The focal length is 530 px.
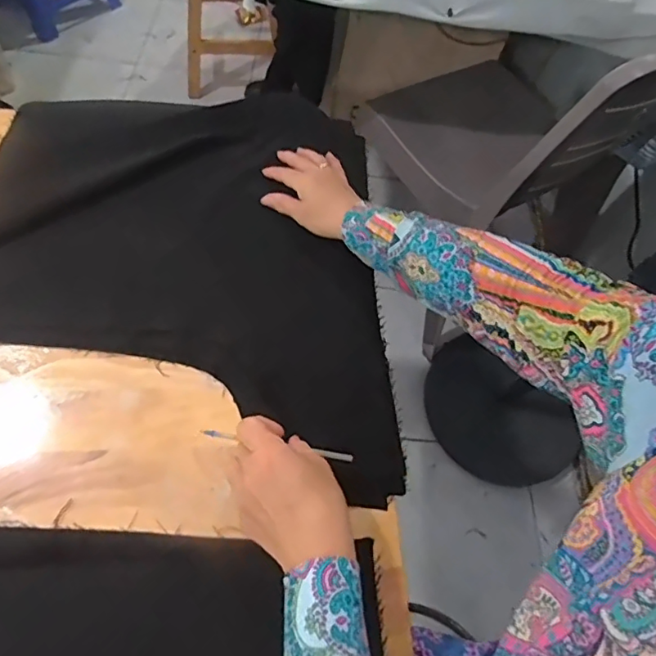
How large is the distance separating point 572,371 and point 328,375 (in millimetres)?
216

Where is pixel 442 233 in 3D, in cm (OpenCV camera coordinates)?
(10.6, -8.8, 48.1)

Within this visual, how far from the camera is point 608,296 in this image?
0.358 m

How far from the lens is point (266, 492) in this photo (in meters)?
0.391

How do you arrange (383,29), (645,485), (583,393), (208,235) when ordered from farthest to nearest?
(383,29) > (208,235) > (583,393) > (645,485)

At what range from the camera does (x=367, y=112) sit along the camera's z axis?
1.104 meters

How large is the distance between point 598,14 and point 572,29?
0.041 metres

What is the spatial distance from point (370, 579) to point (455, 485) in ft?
2.670

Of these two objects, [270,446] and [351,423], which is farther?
[351,423]

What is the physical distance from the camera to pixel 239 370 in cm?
50.3

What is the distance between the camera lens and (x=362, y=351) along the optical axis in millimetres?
507

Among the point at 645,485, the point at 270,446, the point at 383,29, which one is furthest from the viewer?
the point at 383,29

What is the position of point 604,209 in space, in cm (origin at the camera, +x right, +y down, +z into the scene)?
(64.7, -28.0, 122.4)

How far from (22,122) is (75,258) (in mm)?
224

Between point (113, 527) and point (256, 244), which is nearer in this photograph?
point (113, 527)

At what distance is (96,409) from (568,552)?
0.386 metres

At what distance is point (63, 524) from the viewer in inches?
17.26

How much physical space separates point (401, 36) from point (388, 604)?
4.381 feet

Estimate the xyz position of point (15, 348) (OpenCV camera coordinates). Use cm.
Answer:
(-29.5, 1.8, 49.4)

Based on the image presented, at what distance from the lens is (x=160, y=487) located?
1.522ft

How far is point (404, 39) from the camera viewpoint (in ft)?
4.365

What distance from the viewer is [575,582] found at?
302mm

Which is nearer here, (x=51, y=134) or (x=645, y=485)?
(x=645, y=485)
